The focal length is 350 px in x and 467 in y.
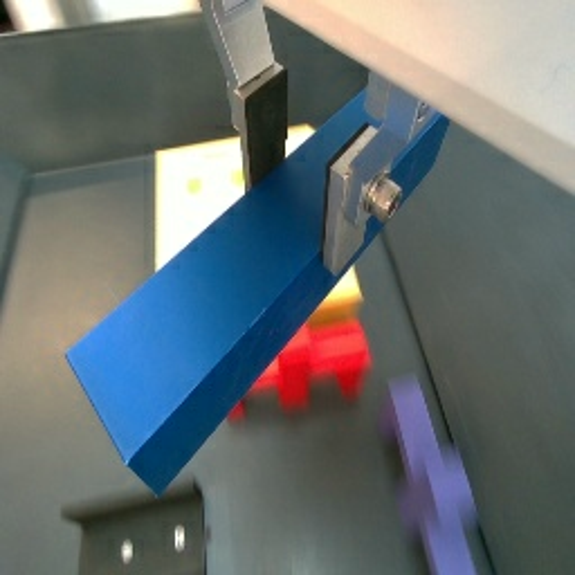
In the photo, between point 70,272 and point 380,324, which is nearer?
point 380,324

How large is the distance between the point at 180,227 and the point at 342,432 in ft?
0.891

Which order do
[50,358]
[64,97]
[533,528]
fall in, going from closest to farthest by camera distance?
[533,528] → [50,358] → [64,97]

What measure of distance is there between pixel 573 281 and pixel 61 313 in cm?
57.7

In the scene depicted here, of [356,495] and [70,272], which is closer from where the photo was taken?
[356,495]

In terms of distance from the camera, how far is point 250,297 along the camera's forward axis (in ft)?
0.440

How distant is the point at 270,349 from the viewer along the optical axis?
5.89 inches

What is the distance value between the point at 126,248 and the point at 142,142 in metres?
0.152

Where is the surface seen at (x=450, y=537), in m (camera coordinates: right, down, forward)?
(0.141, 0.157, 0.289)

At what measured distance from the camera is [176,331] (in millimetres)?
125

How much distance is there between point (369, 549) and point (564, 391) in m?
0.212

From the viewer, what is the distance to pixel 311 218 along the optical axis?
0.503ft

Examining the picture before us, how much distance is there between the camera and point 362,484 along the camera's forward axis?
1.216 feet

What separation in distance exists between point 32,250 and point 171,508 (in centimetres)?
35.3

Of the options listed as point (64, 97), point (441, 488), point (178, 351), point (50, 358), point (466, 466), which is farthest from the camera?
point (64, 97)

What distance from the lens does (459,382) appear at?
38.8 centimetres

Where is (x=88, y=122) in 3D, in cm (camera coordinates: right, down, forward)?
(-29.8, -19.2, 53.8)

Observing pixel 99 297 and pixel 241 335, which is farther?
pixel 99 297

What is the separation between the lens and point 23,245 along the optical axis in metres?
0.501

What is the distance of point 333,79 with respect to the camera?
563 millimetres

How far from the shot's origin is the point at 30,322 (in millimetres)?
449

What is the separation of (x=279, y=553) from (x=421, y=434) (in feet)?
0.536

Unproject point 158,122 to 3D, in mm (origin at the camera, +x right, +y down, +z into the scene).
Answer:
(-196, -197, 557)
